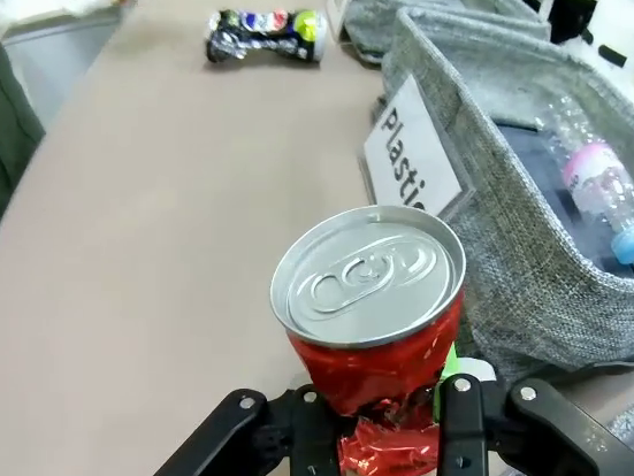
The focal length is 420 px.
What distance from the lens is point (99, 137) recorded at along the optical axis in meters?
0.325

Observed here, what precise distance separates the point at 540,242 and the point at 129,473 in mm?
220

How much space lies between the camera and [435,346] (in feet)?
0.320

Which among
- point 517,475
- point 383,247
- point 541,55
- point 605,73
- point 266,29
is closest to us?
point 383,247

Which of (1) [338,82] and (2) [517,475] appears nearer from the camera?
(2) [517,475]

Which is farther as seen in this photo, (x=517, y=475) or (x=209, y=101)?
(x=209, y=101)

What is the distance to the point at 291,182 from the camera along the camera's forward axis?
11.99 inches

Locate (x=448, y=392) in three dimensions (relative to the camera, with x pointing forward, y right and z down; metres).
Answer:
(0.104, 0.035, 0.042)

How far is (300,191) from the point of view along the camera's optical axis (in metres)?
0.300

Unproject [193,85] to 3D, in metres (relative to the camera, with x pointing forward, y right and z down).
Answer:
(0.379, -0.121, -0.149)

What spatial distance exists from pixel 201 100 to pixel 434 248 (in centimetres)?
32.1

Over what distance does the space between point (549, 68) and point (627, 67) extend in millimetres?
388

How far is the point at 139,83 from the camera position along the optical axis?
38.0 centimetres

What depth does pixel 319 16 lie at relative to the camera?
38.6cm

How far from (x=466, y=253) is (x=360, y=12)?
315 millimetres

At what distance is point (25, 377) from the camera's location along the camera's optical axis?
19.4cm

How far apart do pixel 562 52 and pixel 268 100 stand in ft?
0.977

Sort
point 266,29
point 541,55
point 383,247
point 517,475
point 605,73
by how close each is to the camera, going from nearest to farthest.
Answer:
point 383,247
point 517,475
point 541,55
point 266,29
point 605,73

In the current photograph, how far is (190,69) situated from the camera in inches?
15.71

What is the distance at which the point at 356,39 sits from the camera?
0.415m

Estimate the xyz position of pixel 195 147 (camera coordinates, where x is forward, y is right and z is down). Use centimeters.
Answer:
(32.2, -9.9, -7.3)

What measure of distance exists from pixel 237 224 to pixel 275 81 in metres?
0.186

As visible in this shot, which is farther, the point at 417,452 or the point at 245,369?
the point at 245,369
